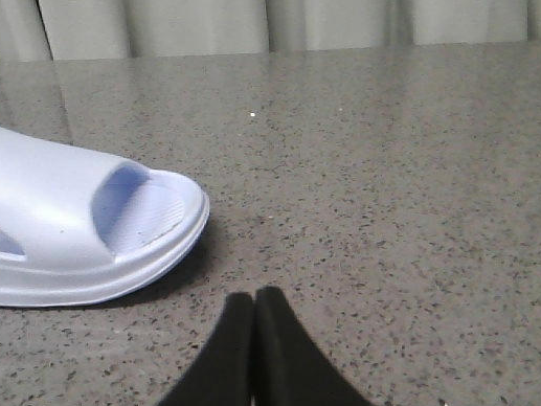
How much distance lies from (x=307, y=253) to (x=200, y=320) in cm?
6.5

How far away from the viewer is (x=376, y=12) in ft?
1.896

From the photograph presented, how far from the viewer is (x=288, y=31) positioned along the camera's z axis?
1.971ft

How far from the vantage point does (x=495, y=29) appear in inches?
22.56

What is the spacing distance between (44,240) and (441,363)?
163 millimetres

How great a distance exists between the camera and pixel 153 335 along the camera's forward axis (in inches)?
8.24

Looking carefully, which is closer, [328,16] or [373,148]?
[373,148]

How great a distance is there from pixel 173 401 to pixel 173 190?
0.659 ft

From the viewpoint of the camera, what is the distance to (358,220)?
276 millimetres

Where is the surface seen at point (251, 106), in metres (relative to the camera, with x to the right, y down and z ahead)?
(-0.016, -0.084, 0.439)

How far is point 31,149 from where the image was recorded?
253mm

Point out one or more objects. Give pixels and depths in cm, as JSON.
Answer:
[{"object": "slipper", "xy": [42, 221], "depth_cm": 21.4}]

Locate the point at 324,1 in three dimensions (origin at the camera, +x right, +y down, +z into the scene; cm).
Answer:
(6.0, -22.4, 56.9)

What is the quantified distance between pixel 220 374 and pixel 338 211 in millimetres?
210

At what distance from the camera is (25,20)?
589mm

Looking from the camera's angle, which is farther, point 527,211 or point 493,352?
point 527,211

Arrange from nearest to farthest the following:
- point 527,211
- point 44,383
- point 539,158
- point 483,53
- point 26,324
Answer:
point 44,383
point 26,324
point 527,211
point 539,158
point 483,53

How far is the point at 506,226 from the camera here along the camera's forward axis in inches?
10.45
